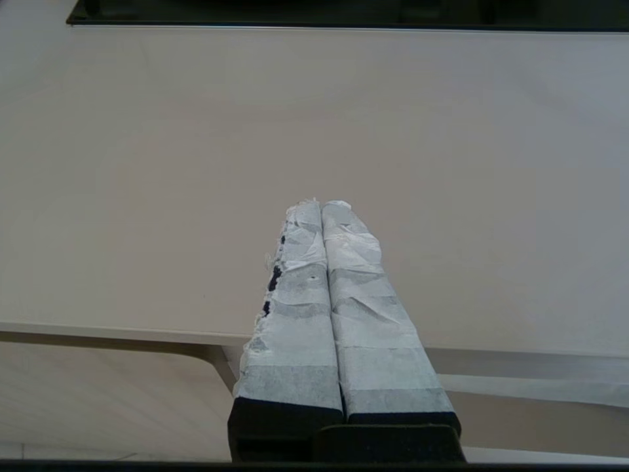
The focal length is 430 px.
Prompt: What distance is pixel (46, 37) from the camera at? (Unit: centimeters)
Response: About 36.8 cm

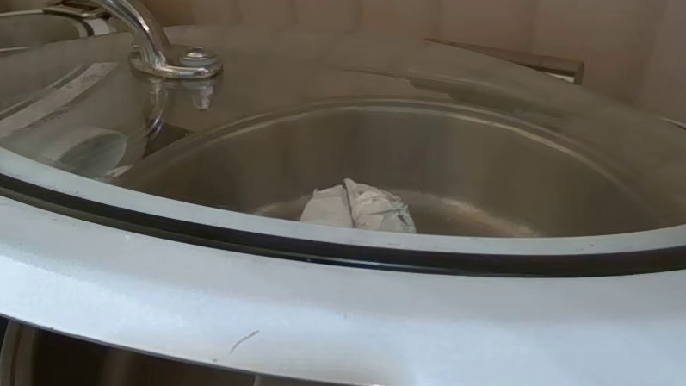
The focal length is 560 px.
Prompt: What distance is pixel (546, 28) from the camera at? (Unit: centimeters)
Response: About 43.5 cm

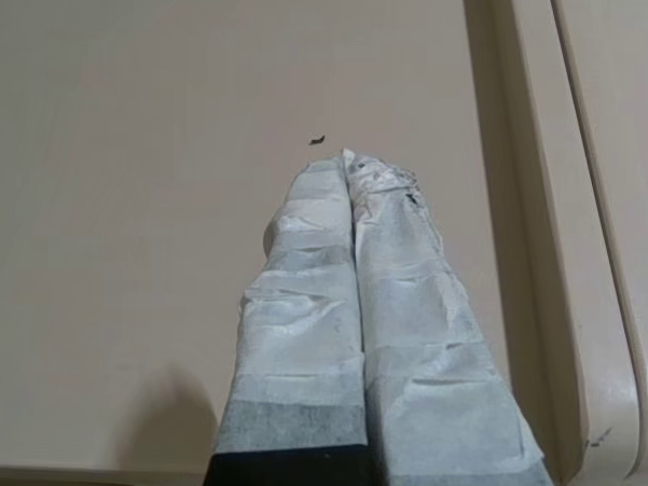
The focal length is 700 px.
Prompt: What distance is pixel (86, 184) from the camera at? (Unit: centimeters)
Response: About 26.5 cm

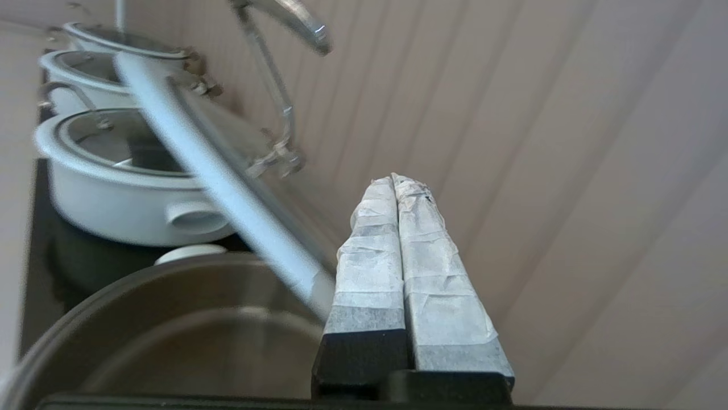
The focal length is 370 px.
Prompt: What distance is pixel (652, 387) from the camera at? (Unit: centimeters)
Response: About 30.4 cm

